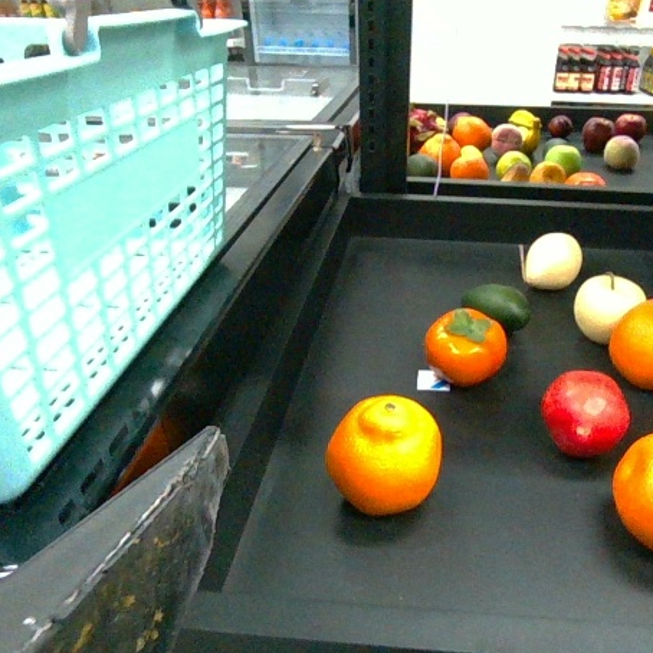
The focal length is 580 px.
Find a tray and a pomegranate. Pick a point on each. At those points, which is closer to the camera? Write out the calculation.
Tray: pixel (376, 557), depth ≈ 45.9 cm
Pomegranate: pixel (587, 412), depth ≈ 52.0 cm
Depths: 45.9 < 52.0
Answer: tray
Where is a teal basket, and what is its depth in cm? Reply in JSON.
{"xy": [72, 239], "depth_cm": 31.5}
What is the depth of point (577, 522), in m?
0.49
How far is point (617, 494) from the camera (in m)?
0.47
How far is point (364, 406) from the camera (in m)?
0.48
